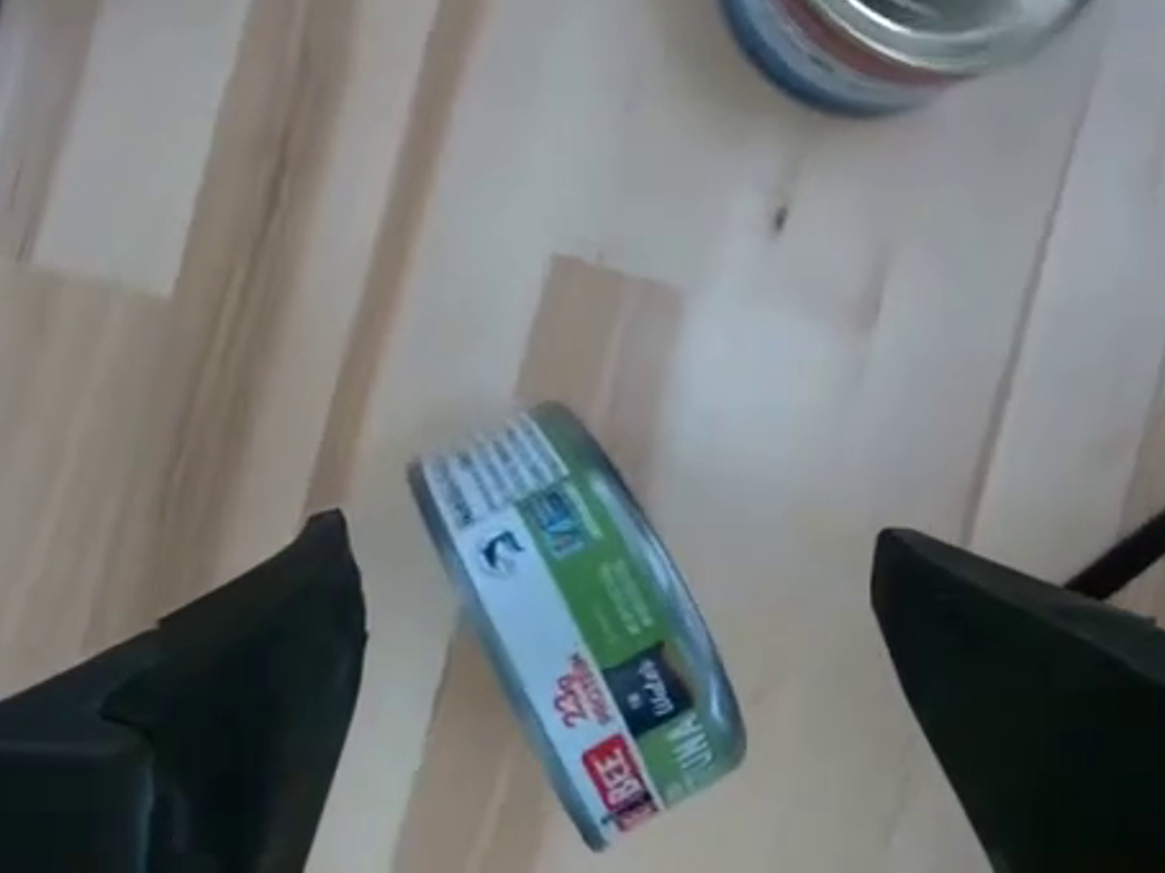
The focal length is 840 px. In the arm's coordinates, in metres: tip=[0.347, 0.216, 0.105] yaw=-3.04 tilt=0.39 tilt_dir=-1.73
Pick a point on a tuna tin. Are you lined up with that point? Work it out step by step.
Tuna tin: pixel (583, 614)
Where the gripper would land: (599, 526)
Error right in the image ≈ -0.003 m
Error up in the image ≈ -0.014 m
Image right, in the arm's axes = (cos(yaw), sin(yaw)) = (cos(-3.04), sin(-3.04)) = (-0.995, -0.101)
Image up, in the arm's axes = (-sin(yaw), cos(yaw)) = (0.101, -0.995)
Move = error right · image right + error up · image up = -0.003 · (-0.995, -0.101) + (-0.014) · (0.101, -0.995) = (0.002, 0.014) m
Goal = tip + move = (0.347, 0.216) + (0.002, 0.014) = (0.349, 0.230) m
Length of the move = √(0.002² + 0.014²) = 0.014 m
Lined up (within 0.02 m)? 0.014 < 0.02, so yes
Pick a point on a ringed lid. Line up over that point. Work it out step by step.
Ringed lid: pixel (948, 11)
Where the gripper would land: (599, 526)
Error right in the image ≈ 0.082 m
Error up in the image ≈ 0.108 m
Image right, in the arm's axes = (cos(yaw), sin(yaw)) = (cos(-3.04), sin(-3.04)) = (-0.995, -0.101)
Image up, in the arm's axes = (-sin(yaw), cos(yaw)) = (0.101, -0.995)
Move = error right · image right + error up · image up = 0.082 · (-0.995, -0.101) + 0.108 · (0.101, -0.995) = (-0.071, -0.116) m
Goal = tip + move = (0.347, 0.216) + (-0.071, -0.116) = (0.276, 0.100) m
Length of the move = √((-0.071)² + (-0.116)²) = 0.136 m
Lined up before moving (within 0.02 m)? 0.136 ≥ 0.02, so no
